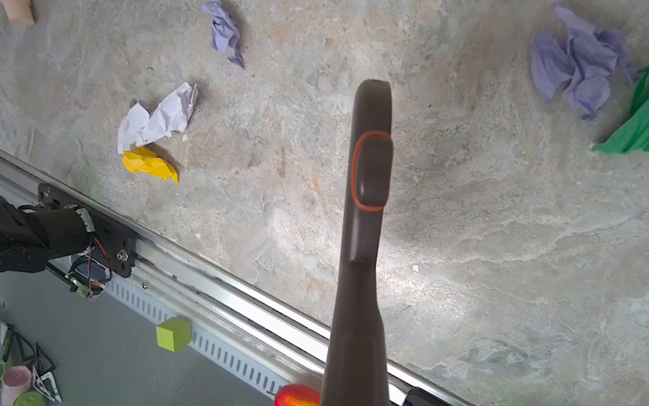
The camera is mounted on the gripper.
Between the table @ (522, 256) and the surface at (163, 392), what's the distance? Roughly is fine. Answer: Roughly 53 centimetres in a straight line.
Between the surface at (500, 342) and the surface at (252, 381), what's the distance? Roughly is fine. Answer: Roughly 31 centimetres in a straight line.
Between the surface at (620, 247) and the surface at (91, 139), what's the distance? Roughly is fine. Answer: Roughly 61 centimetres in a straight line.
Between the surface at (78, 195) and the surface at (241, 58), what's the distance? Roughly is fine. Answer: Roughly 34 centimetres in a straight line.
what is distance of the table @ (522, 256) to the camera
Roughly is fine. Answer: Approximately 27 centimetres.
Is the surface at (252, 381) nearer the camera than the surface at (620, 247), or is it the reverse? Answer: Closer: the surface at (620, 247)
Let me know the depth of the surface at (500, 342). Roughly is fine. Answer: Roughly 29 centimetres.
From where the camera sits, does the surface at (241, 58) lie nearer than the surface at (78, 195)? Answer: yes
